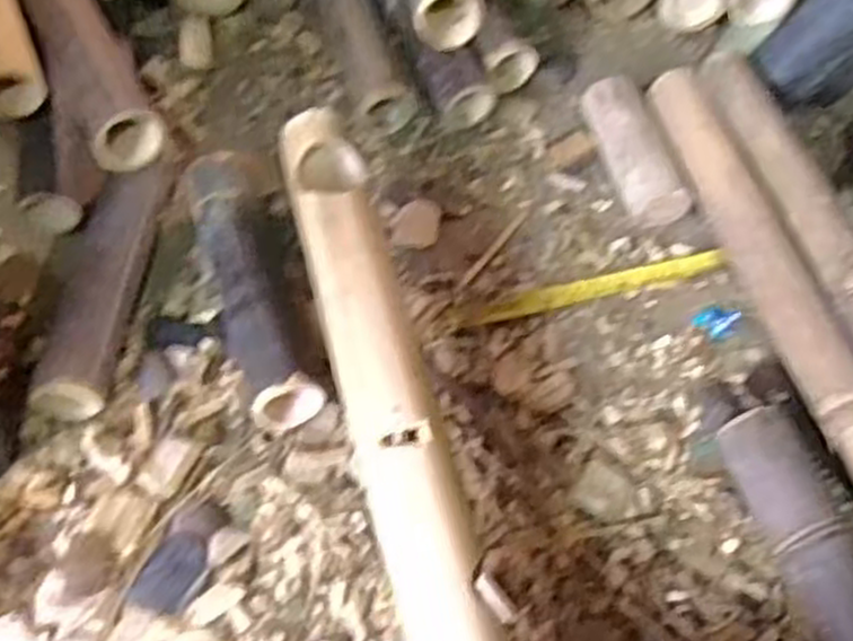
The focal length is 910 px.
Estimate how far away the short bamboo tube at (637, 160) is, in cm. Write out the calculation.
Endpoints: (599, 80), (669, 224)
True span ≈ 15.5 cm
Span in the image = √((669 - 599)² + (224 - 80)²) = 160 px
Depth = focal length × true span / span in the image = 910 × 15.5 / 160 = 88.2 cm
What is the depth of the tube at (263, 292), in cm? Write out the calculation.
Endpoints: (213, 152), (293, 428)
True span ≈ 24.1 cm
Span in the image = √((293 - 213)² + (428 - 152)²) = 287 px
Depth = focal length × true span / span in the image = 910 × 24.1 / 287 = 76.4 cm
